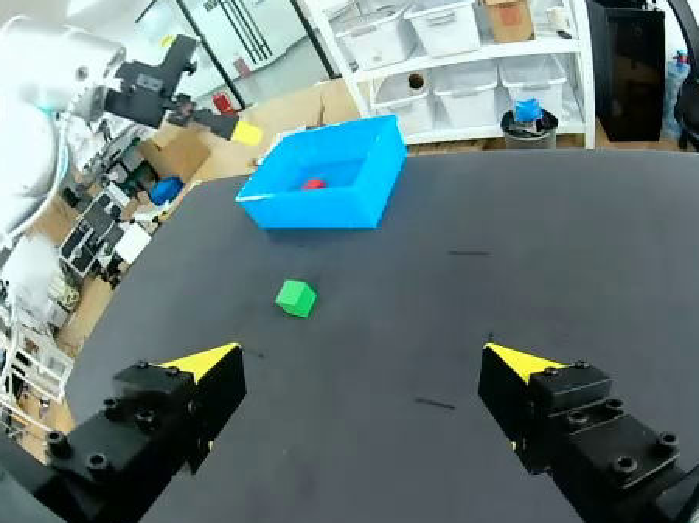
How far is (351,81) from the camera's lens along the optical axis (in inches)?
55.95

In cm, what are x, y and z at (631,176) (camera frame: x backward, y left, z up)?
(-27.7, -33.8, 9.6)

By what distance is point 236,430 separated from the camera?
315mm

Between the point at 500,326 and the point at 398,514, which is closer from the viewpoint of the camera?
the point at 398,514

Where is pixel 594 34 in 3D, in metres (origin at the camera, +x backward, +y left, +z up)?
(-0.928, -1.128, 1.045)

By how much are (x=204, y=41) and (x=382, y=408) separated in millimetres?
4633

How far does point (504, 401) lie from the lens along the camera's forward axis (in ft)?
0.292

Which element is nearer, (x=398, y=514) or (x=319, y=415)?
(x=398, y=514)

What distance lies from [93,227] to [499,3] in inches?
134.25

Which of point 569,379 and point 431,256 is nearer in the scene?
point 569,379

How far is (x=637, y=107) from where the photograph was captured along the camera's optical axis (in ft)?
3.118

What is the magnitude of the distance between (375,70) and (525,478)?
1538mm

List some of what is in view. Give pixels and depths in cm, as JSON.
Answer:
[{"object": "blue plastic box", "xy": [334, 202], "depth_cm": 40.0}, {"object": "green cube", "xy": [297, 297], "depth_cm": 36.3}]

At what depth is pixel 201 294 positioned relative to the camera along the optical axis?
0.497 meters

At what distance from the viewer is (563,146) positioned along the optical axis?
1.237 meters

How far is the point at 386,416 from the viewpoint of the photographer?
265 millimetres

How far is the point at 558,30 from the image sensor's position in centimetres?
90.3

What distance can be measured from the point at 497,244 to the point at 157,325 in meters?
0.540
